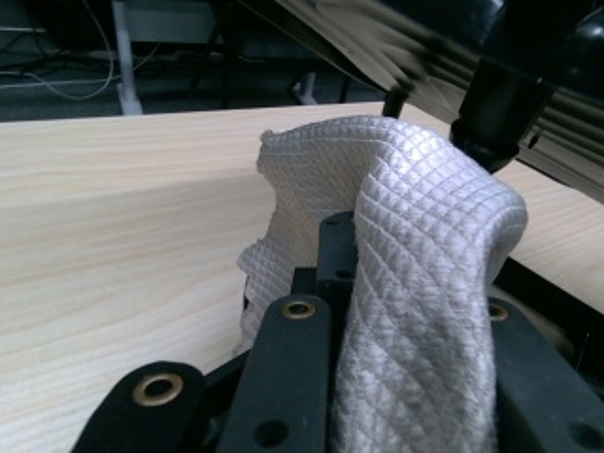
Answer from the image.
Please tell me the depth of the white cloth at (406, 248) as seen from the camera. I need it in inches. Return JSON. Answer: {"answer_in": 2.9}
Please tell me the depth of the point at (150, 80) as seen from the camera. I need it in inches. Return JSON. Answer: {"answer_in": 72.1}
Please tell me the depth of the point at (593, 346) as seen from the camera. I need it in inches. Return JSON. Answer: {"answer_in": 11.1}
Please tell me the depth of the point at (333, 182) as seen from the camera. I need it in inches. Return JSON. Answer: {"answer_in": 4.7}
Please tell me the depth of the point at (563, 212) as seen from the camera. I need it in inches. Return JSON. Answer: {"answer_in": 17.0}
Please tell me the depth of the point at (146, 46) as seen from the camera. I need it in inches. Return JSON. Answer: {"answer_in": 71.0}
